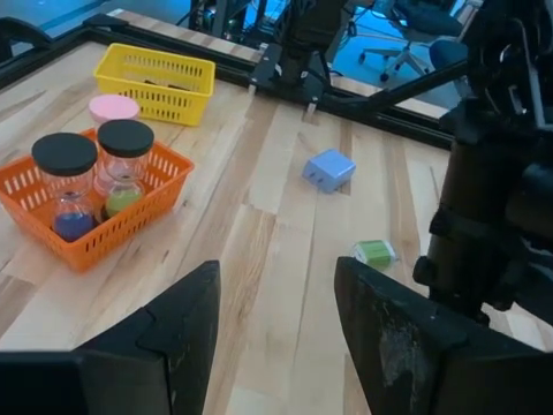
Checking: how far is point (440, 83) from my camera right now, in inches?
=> Approximately 23.5 inches.
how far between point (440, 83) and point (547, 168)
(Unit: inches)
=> Approximately 17.5 inches.
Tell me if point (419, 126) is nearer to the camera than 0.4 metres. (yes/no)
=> No.
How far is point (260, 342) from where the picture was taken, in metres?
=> Approximately 0.313 metres.
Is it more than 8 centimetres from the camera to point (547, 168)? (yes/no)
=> Yes.
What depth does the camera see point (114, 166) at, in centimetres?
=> Approximately 31.3 centimetres.
